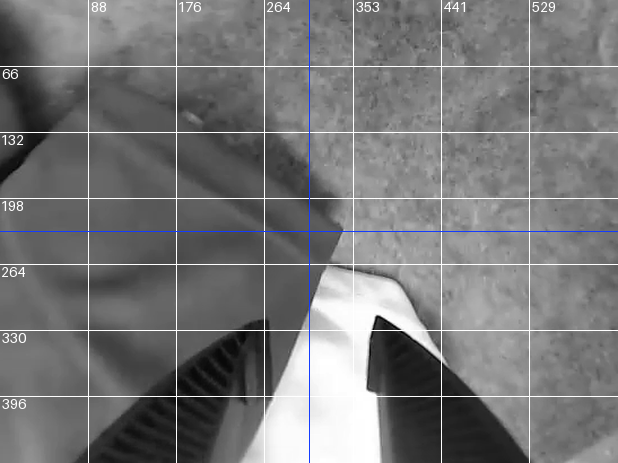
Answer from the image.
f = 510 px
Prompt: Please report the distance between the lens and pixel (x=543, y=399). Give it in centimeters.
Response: 22.6

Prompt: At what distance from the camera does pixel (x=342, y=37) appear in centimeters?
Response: 18.6

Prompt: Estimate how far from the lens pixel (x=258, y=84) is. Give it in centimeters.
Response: 19.1

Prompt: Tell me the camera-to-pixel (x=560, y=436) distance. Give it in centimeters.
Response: 23.1

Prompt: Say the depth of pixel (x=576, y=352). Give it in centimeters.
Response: 21.9

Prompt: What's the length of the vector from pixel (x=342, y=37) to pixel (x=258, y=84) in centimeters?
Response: 3.5

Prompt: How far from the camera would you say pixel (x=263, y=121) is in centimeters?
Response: 19.5

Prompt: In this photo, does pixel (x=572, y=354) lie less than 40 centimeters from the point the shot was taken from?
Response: Yes.

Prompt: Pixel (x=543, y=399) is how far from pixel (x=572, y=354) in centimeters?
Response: 2.4

